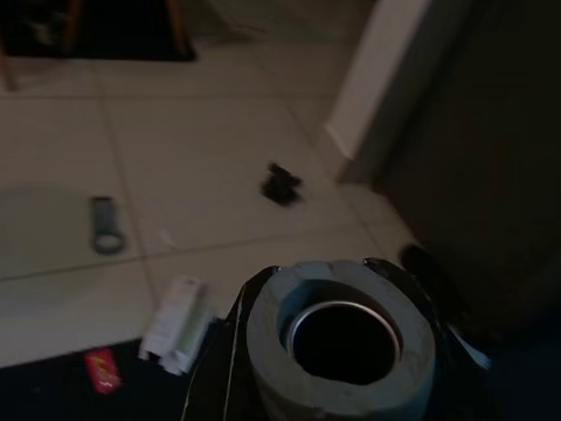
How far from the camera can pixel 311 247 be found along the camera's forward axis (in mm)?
1164

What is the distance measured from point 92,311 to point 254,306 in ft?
3.027

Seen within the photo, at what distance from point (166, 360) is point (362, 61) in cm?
82.8

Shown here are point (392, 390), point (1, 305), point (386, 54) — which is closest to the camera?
point (392, 390)

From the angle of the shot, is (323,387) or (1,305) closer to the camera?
(323,387)

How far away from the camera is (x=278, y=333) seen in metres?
0.064

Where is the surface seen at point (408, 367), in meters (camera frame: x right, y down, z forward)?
(0.016, 0.020, 0.060)

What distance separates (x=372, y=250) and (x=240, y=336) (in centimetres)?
117.2

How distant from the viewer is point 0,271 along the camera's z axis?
0.906m

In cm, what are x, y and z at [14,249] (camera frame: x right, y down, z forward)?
(-52.5, 7.7, 94.1)

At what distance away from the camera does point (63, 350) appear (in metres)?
0.843

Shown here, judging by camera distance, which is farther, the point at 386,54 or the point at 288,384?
the point at 386,54

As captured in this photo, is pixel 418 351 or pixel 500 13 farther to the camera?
pixel 500 13

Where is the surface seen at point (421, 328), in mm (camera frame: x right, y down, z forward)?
(19, 16, 64)

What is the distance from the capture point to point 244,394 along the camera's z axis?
0.064 meters

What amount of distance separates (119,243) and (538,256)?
85.7 cm

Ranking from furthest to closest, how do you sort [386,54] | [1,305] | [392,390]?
[386,54], [1,305], [392,390]

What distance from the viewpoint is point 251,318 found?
65 mm

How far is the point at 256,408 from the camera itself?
0.063 m

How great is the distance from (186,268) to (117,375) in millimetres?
260

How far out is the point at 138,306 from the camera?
3.060 ft

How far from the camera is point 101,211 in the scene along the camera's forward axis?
1.054m

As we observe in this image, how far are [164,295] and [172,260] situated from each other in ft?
0.289
